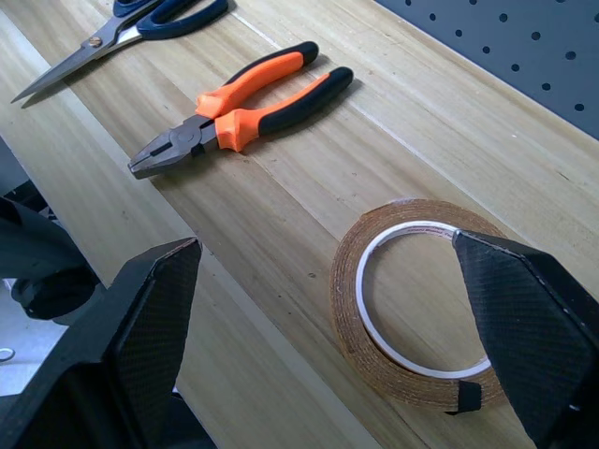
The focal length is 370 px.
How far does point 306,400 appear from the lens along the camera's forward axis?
0.17 meters

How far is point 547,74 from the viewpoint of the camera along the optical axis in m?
0.25

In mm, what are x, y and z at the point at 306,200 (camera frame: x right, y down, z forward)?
(7, -13, 221)

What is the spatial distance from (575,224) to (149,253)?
23.3 cm

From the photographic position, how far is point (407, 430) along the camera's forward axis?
162mm

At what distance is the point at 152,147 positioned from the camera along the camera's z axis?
0.737 feet

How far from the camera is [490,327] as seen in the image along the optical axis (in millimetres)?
84

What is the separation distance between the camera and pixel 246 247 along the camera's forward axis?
20.5cm

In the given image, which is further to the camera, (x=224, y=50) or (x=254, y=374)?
(x=224, y=50)

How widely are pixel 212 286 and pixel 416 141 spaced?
159 mm

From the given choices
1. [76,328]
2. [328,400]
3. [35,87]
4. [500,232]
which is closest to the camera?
[76,328]

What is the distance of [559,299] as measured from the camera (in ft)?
0.21

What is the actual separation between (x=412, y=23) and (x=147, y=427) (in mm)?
337

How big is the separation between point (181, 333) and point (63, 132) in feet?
0.74

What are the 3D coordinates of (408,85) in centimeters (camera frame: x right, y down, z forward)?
(8.4, -10.1, 27.1)

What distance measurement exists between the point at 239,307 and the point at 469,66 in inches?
9.78

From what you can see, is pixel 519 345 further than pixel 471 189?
No

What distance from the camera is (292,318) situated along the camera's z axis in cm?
18.6

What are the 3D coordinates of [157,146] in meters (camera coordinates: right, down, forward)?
(-0.084, -0.047, 0.225)

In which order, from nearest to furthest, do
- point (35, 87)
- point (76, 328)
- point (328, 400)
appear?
point (76, 328)
point (328, 400)
point (35, 87)

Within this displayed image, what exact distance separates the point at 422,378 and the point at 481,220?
0.10 metres

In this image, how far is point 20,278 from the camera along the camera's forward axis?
0.45 meters
